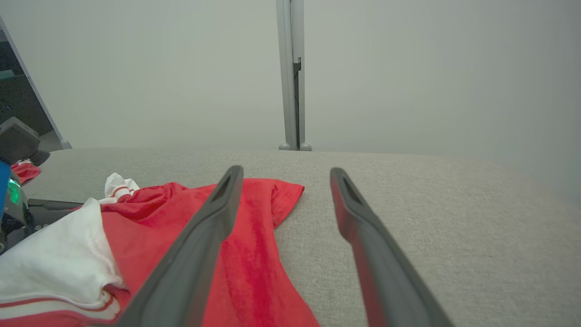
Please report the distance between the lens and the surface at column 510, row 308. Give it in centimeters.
That's 16.1 centimeters.
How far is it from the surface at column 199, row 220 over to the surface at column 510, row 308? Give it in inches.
Roughly 9.5 inches in a straight line.
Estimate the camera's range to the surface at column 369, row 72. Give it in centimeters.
57.2 centimeters, roughly.
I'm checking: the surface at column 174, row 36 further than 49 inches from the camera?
no
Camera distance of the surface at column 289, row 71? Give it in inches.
I'd say 24.0 inches.
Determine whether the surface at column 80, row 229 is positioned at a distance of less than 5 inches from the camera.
no
